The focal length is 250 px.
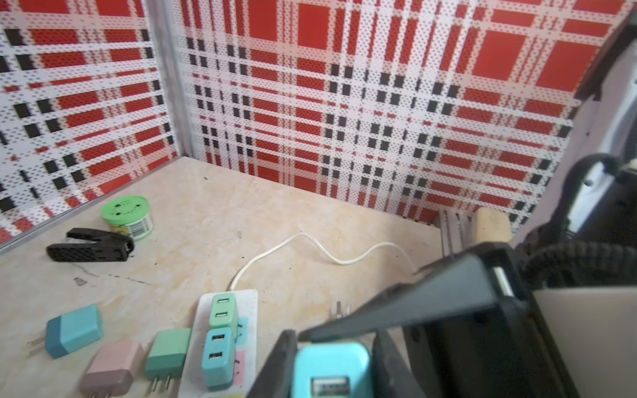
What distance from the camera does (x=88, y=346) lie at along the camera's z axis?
0.338 m

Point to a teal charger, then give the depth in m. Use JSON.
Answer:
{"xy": [218, 355], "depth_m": 0.269}

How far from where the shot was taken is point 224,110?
70.2 cm

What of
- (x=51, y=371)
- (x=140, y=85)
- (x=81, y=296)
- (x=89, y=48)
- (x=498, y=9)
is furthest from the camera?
(x=140, y=85)

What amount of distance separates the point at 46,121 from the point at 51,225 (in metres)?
0.181

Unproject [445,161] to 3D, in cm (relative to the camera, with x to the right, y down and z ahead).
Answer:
(29.6, -8.2, 57.3)

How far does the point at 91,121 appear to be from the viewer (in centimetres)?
56.7

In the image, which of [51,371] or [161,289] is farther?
[161,289]

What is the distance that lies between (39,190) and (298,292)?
1.750 ft

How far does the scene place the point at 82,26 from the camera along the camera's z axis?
0.509 metres

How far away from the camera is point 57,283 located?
40.5 cm

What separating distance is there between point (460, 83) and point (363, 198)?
0.333m

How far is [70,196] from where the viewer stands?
1.854ft

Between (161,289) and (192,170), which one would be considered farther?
(192,170)

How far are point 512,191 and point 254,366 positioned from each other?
0.613 meters

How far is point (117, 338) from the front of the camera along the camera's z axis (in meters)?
0.347

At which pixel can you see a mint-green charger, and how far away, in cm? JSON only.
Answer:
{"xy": [223, 310], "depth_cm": 30.3}

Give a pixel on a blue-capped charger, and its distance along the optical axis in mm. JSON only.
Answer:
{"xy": [73, 330], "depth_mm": 325}

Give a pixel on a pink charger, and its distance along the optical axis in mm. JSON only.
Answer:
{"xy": [111, 365], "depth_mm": 298}

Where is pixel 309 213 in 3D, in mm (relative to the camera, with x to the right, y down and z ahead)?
(-16, 30, 583)

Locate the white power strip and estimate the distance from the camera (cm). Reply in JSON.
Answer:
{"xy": [250, 303], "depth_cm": 36.3}

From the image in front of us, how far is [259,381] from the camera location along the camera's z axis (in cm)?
6.9

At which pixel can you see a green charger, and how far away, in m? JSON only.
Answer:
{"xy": [167, 354], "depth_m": 0.309}
